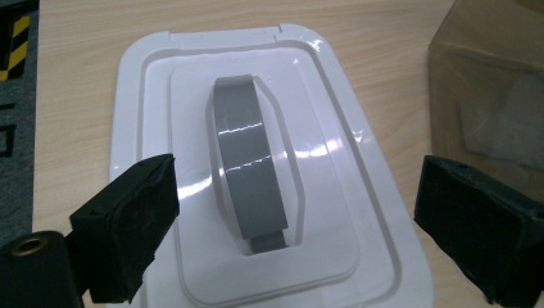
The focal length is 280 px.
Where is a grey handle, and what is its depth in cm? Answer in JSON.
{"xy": [248, 159], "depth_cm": 14.1}
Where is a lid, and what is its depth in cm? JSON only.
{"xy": [334, 159], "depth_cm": 18.6}
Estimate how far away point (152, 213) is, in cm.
7.6
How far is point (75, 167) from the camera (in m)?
0.174
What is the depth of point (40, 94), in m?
0.199
